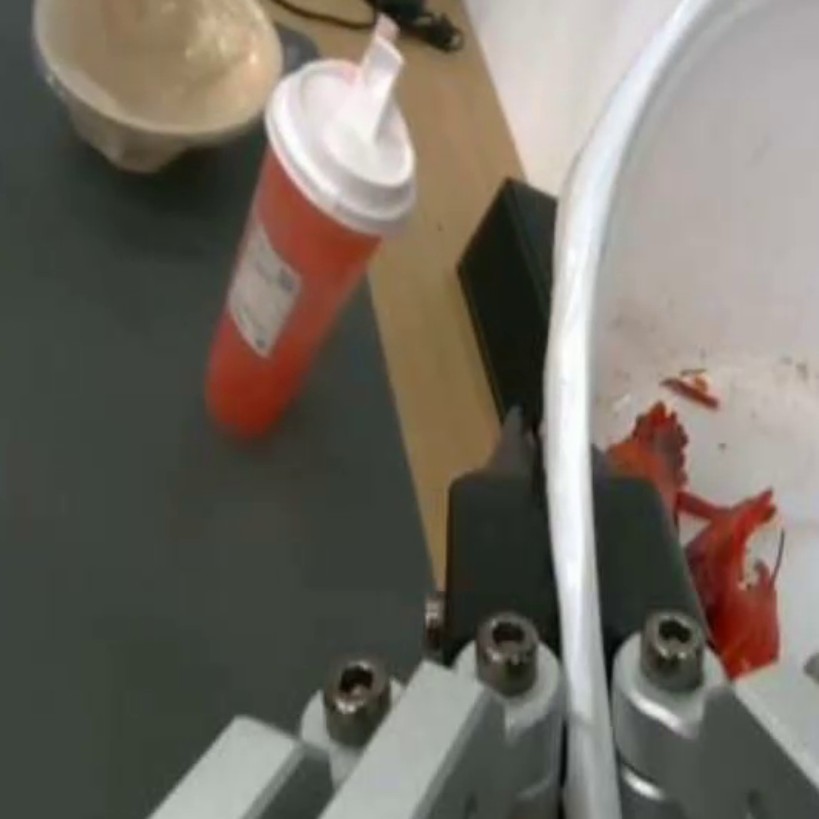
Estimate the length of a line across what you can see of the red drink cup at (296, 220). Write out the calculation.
Actual size ≈ 7.8 cm
Opposite edges: (250, 210), (381, 240)
Size in pixels = √((381 - 250)² + (240 - 210)²) = 134 px
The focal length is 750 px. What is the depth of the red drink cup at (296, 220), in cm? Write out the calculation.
Distance = focal length × actual size / size in pixels = 750 × 7.8 / 134 = 43.7 cm
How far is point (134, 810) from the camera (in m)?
0.383
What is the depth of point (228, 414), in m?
0.511
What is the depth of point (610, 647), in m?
0.099
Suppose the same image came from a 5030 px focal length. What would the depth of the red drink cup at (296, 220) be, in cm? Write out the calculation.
Distance = focal length × actual size / size in pixels = 5030 × 7.8 / 134 = 292.8 cm
